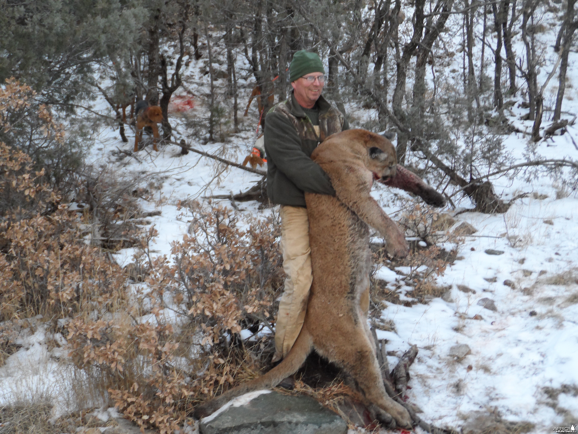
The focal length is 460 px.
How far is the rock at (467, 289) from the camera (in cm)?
523.8
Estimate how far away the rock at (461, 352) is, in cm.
411.7
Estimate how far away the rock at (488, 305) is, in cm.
489.1
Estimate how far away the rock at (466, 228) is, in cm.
657.8
